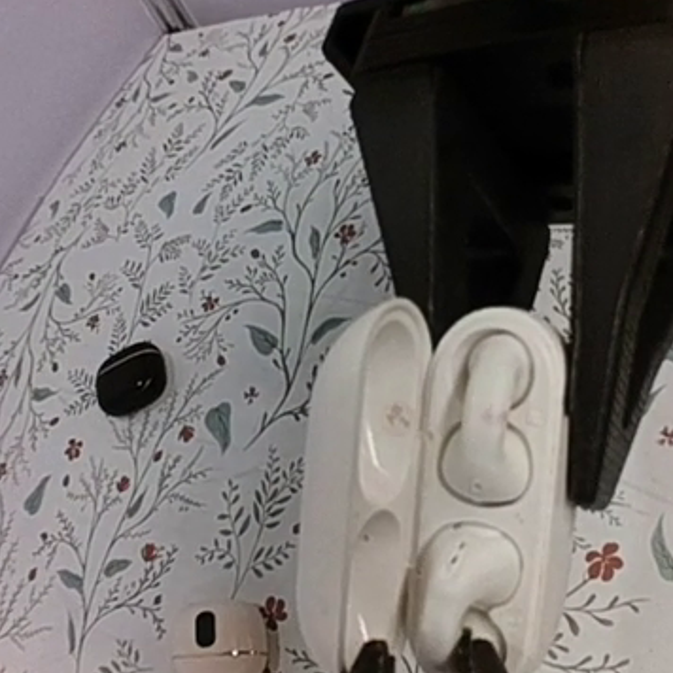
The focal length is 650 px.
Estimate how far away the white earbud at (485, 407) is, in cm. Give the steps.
Physical size: about 2.6 cm
Edges: (485, 339), (485, 503)
Apparent size = 503 - 339 = 164 px
Depth = focal length * physical size / apparent size = 650 * 2.6 / 164 = 10.3 cm
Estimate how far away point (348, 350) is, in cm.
9.8
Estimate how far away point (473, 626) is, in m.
0.094
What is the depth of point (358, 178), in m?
0.451
